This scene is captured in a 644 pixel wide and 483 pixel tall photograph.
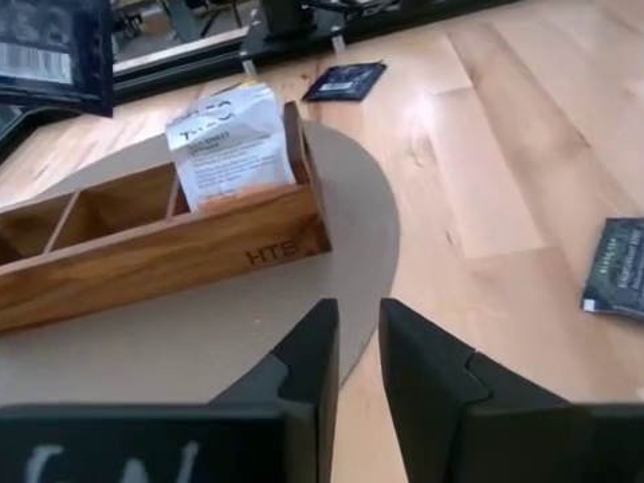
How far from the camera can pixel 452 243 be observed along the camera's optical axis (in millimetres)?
240

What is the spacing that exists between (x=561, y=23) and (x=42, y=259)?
46.0cm

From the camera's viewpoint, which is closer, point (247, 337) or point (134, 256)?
point (247, 337)

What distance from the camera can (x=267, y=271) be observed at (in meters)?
0.260

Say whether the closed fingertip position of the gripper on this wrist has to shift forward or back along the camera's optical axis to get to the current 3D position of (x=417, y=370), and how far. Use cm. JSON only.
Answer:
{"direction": "back", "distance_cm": 3.5}

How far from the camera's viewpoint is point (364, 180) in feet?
0.988

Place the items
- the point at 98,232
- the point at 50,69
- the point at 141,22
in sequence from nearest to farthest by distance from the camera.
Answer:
the point at 50,69
the point at 98,232
the point at 141,22

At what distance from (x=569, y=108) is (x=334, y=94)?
0.639 ft

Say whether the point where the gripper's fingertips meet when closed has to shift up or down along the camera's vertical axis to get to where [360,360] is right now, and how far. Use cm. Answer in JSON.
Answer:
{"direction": "down", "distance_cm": 3.5}

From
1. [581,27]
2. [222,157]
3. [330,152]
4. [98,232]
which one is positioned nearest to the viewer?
[222,157]

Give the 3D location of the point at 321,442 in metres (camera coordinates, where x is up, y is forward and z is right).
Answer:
(-0.031, 0.066, 0.000)

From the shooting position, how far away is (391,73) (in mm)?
413

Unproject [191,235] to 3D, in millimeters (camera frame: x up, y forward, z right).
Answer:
(3, 241, -73)

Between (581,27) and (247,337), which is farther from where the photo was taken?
(581,27)

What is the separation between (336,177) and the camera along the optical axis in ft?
1.025

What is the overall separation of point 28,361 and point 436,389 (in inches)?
10.79

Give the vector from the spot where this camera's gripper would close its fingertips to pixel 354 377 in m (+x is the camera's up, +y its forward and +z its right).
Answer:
(-0.042, 0.087, 0.005)

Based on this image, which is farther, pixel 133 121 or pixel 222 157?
pixel 133 121

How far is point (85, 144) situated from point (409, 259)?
16.26 inches

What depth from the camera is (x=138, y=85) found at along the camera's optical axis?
0.541 meters

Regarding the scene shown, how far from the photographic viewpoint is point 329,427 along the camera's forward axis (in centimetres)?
7.8

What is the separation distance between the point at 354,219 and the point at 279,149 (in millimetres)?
66

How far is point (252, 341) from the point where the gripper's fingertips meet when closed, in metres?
0.129

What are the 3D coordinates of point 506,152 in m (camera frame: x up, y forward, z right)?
(0.059, 0.286, 0.121)

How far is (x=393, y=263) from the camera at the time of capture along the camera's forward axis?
9.45 inches

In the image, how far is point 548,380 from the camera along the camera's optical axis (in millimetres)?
174

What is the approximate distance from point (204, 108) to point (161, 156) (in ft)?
0.570
